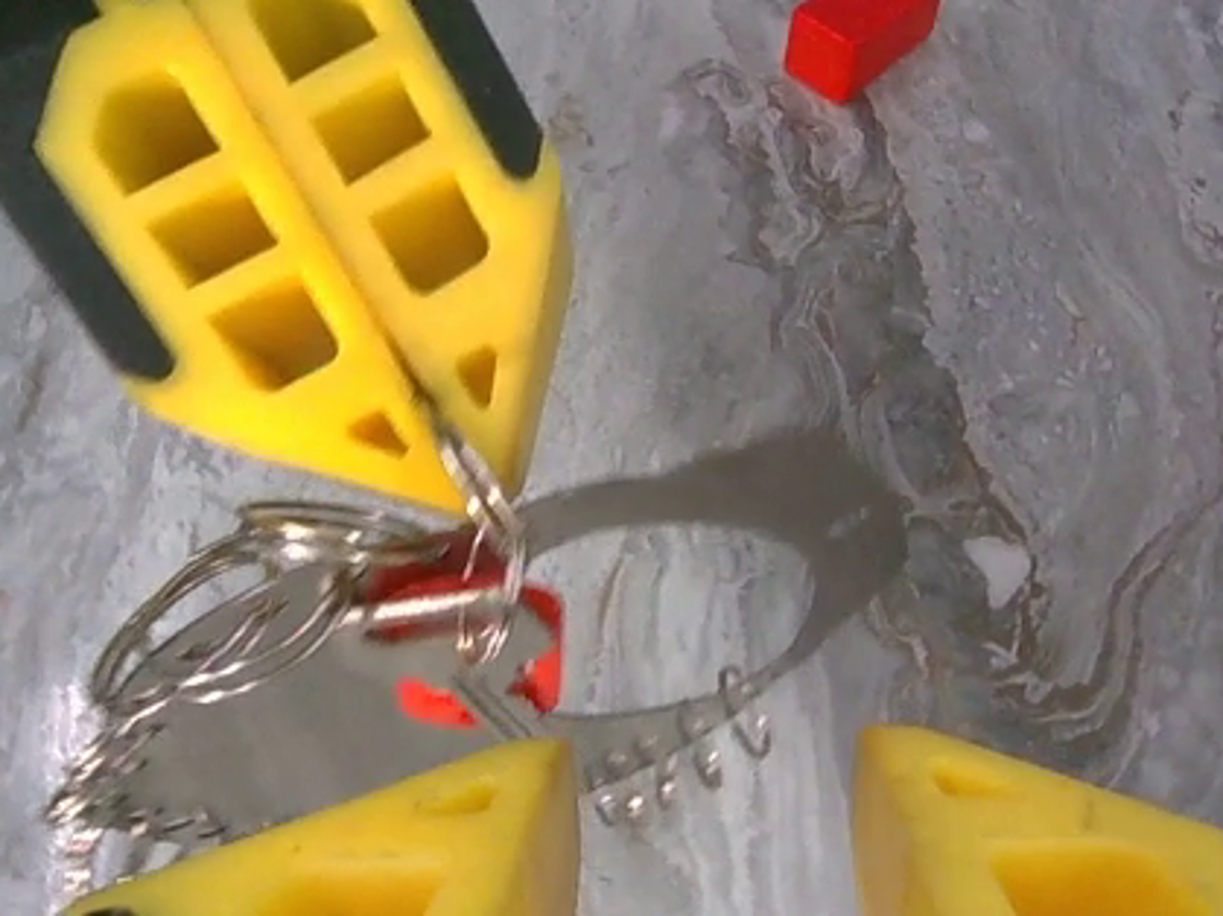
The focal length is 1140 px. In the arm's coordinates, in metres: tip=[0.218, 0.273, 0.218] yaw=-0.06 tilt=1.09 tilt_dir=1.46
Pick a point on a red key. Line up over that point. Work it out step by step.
Red key: pixel (424, 704)
Where the gripper would land: below the picture
Error right in the picture ≈ -0.029 m
Error up in the picture ≈ 0.016 m
Picture right, in the arm's axes = (cos(yaw), sin(yaw)) = (cos(-0.06), sin(-0.06)) = (0.998, -0.060)
Picture up, in the arm's axes = (-sin(yaw), cos(yaw)) = (0.060, 0.998)
Move = error right × picture right + error up × picture up = -0.029 × (0.998, -0.060) + 0.016 × (0.060, 0.998) = (-0.028, 0.018) m
Goal = tip + move = (0.218, 0.273) + (-0.028, 0.018) = (0.190, 0.291) m
Distance to move = √((-0.028)² + 0.018²) = 0.033 m
Lined up to begin with (within 0.02 m)? 0.033 ≥ 0.02, so no
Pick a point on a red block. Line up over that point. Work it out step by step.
Red block: pixel (880, 7)
Where the gripper would land: below the picture
Error right in the picture ≈ 0.083 m
Error up in the picture ≈ 0.332 m
Picture right, in the arm's axes = (cos(yaw), sin(yaw)) = (cos(-0.06), sin(-0.06)) = (0.998, -0.060)
Picture up, in the arm's axes = (-sin(yaw), cos(yaw)) = (0.060, 0.998)
Move = error right × picture right + error up × picture up = 0.083 × (0.998, -0.060) + 0.332 × (0.060, 0.998) = (0.103, 0.326) m
Goal = tip + move = (0.218, 0.273) + (0.103, 0.326) = (0.321, 0.599) m
Distance to move = √(0.103² + 0.326²) = 0.342 m
Lined up to begin with (within 0.02 m)? 0.342 ≥ 0.02, so no
